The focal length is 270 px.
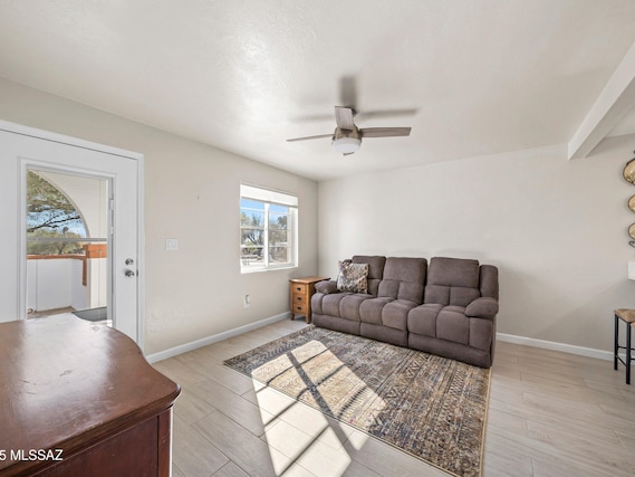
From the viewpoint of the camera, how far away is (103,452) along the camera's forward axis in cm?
57

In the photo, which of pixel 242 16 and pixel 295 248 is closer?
pixel 242 16

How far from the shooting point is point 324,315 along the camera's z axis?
12.6 feet

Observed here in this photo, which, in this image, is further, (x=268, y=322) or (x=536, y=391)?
(x=268, y=322)

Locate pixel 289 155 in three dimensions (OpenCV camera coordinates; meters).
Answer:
(-0.37, -1.10, 3.66)

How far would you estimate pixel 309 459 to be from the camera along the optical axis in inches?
62.9

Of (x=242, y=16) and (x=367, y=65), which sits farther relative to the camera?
(x=367, y=65)

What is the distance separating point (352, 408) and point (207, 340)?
201 cm

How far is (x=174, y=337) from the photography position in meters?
3.01

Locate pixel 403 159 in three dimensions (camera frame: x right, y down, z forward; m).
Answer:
(1.19, -1.09, 3.75)

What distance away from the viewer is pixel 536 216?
3.23m

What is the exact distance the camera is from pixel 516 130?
9.04ft

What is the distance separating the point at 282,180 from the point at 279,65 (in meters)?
2.60

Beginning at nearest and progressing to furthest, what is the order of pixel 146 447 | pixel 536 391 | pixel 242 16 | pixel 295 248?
1. pixel 146 447
2. pixel 242 16
3. pixel 536 391
4. pixel 295 248

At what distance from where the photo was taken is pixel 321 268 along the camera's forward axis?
5132 mm

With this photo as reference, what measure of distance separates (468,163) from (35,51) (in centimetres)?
427

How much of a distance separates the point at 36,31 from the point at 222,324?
2.98 meters

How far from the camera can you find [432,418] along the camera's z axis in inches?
75.9

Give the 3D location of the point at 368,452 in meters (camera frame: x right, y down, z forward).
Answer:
(0.31, 1.28, 1.64)

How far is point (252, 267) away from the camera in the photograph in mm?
4105

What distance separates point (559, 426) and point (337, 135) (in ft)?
8.71

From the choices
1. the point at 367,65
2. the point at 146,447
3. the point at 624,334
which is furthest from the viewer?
the point at 624,334

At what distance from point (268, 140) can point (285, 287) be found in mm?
2334
